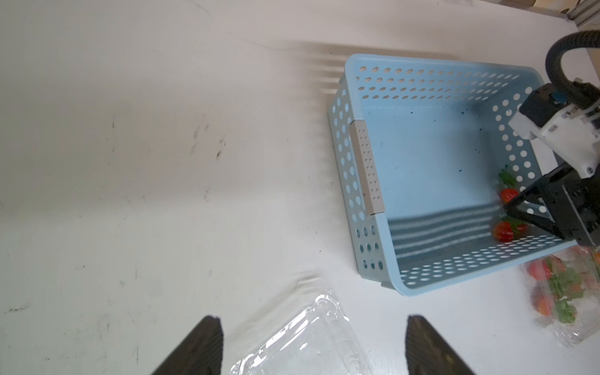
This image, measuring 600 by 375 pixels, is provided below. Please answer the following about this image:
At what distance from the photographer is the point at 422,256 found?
0.316m

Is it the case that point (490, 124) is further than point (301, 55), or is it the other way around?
point (490, 124)

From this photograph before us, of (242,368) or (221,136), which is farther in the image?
(221,136)

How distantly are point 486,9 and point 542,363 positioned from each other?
0.549 metres

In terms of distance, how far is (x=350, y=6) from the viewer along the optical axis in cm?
38.3

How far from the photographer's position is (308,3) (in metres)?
0.362

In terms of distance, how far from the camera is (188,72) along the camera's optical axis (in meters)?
0.294

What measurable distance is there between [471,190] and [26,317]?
470 mm

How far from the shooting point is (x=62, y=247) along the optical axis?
0.763 ft

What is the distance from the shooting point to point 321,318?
273mm

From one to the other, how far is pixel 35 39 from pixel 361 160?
32.0 cm

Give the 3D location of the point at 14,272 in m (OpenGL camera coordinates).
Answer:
(-0.217, -0.060, -0.222)

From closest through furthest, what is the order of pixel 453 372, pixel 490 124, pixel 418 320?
pixel 453 372 < pixel 418 320 < pixel 490 124

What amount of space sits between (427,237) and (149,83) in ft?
1.142

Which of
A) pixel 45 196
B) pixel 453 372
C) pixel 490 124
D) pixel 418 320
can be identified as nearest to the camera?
pixel 453 372

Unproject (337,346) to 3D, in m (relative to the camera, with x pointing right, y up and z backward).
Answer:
(0.038, -0.145, -0.271)

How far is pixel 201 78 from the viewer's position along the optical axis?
29.6 cm

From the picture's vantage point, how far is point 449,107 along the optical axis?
0.384 metres

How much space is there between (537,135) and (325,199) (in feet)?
0.796

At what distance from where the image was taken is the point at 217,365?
97 mm

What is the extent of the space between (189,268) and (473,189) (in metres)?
0.360

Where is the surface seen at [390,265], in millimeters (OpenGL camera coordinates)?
(74, -59, -219)
